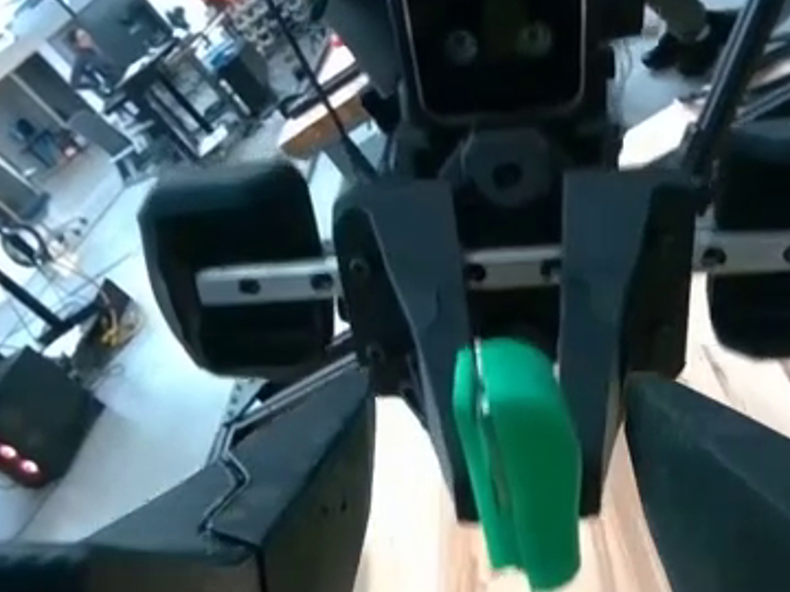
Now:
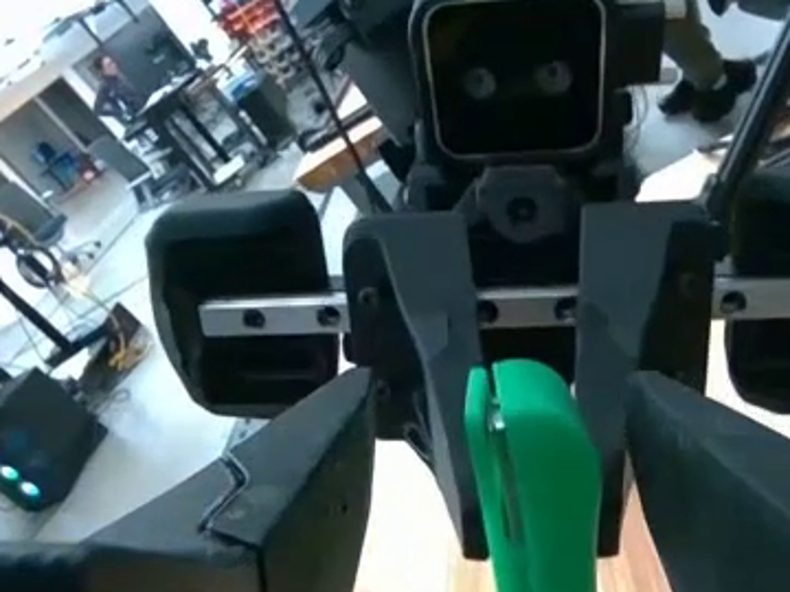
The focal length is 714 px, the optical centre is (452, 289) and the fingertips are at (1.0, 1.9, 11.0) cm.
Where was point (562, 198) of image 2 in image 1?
[546, 160]
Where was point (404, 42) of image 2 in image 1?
[384, 5]
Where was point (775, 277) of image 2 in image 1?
[755, 231]
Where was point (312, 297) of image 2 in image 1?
[305, 263]
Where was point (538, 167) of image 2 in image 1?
[522, 130]
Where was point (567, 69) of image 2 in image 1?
[548, 29]
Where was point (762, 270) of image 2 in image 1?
[742, 225]
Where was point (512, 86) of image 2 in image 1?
[493, 48]
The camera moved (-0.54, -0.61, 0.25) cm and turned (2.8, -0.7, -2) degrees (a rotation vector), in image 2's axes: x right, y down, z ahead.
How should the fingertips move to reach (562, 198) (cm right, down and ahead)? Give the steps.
In image 1: (546, 160)
Lens distortion: small
With the camera's turn undone = (546, 160) rotated by (-2.8, 0.7, 2) degrees = (558, 199)
Disparity in x = 558 - 562 = -4 px, too small to triangulate
Depth ≈ 18.2 cm
Right of the camera = (x - centre x) × depth / focal length = (562 - 452) × 18.2 / 714 = 2.8 cm
Down from the camera = (y - centre y) × depth / focal length = (198 - 289) × 18.2 / 714 = -2.3 cm
Offset = (right, down, depth) - fingertips = (2.8, -2.3, 18.2) - (1.0, 1.9, 11.0) = (1.8, -4.2, 7.2) cm
Between the fingers? no
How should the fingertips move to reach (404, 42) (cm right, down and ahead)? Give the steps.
In image 1: (384, 5)
Lens distortion: small
With the camera's turn undone = (384, 5) rotated by (-2.8, 0.7, 2) degrees = (403, 43)
Disparity in x = 403 - 404 = -1 px, too small to triangulate
Depth ≈ 23.7 cm
Right of the camera = (x - centre x) × depth / focal length = (404 - 452) × 23.7 / 714 = -1.6 cm
Down from the camera = (y - centre y) × depth / focal length = (42 - 289) × 23.7 / 714 = -8.2 cm
Offset = (right, down, depth) - fingertips = (-1.6, -8.2, 23.7) - (1.0, 1.9, 11.0) = (-2.6, -10.1, 12.7) cm
Between the fingers? no
